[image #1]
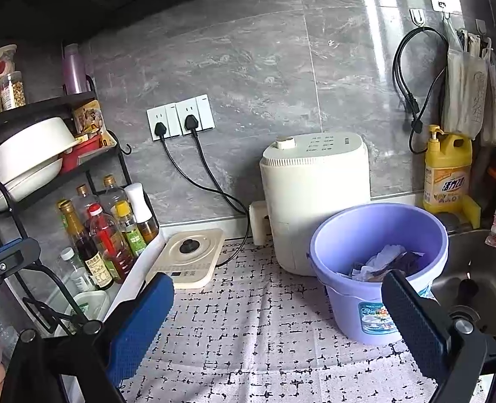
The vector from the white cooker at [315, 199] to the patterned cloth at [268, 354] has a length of 0.272 m.
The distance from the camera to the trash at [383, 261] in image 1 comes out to 0.364 m.
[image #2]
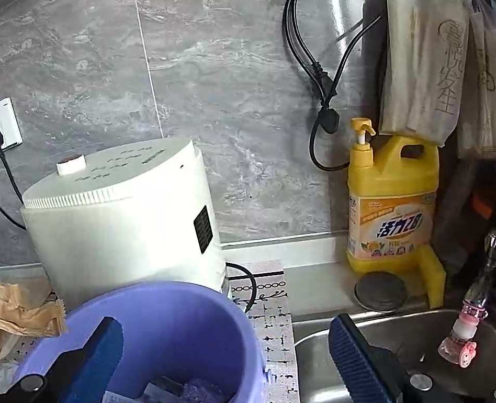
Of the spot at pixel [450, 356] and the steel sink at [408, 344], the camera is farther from the steel sink at [408, 344].
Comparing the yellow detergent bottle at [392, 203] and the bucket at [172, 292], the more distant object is the yellow detergent bottle.
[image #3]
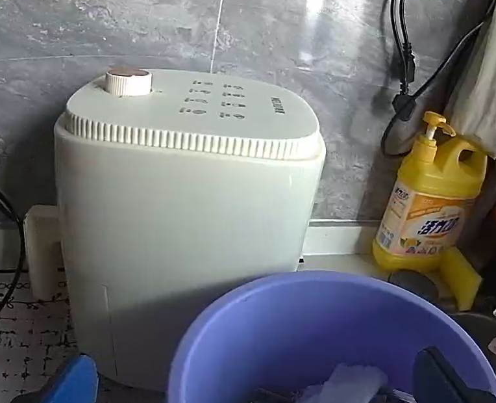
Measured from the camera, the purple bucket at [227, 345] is 0.244 m away.
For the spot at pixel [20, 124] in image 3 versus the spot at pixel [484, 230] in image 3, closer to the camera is the spot at pixel [20, 124] in image 3.
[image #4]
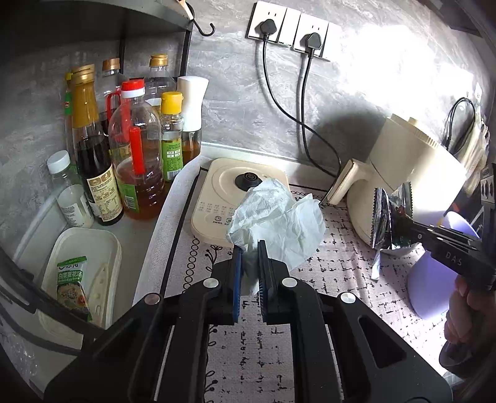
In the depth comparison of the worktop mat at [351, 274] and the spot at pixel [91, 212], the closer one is the spot at pixel [91, 212].
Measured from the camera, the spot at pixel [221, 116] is 0.382 m away.
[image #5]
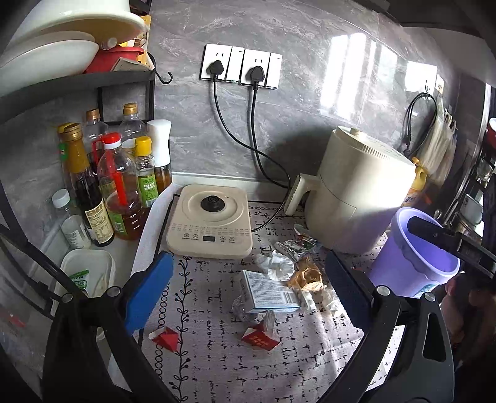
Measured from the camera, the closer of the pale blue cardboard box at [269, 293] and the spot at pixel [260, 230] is the pale blue cardboard box at [269, 293].
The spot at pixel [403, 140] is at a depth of 0.481 m.
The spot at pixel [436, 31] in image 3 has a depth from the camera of 0.464 m.
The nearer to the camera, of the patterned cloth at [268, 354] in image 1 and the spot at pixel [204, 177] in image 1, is the patterned cloth at [268, 354] in image 1.
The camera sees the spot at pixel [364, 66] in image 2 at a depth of 0.424 m.
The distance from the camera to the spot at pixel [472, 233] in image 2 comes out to 0.448 m.
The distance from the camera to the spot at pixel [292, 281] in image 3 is 0.263 m.
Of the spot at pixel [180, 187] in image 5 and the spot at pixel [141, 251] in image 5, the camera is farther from the spot at pixel [180, 187] in image 5.
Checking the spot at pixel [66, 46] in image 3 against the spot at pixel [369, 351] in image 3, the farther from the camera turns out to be the spot at pixel [66, 46] in image 3.
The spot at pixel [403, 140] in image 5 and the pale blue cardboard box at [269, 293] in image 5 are 0.662 m apart.
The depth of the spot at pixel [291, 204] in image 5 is 0.449 m.
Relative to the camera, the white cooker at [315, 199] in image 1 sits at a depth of 0.434 m.
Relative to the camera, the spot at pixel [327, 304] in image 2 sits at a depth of 0.446 m.
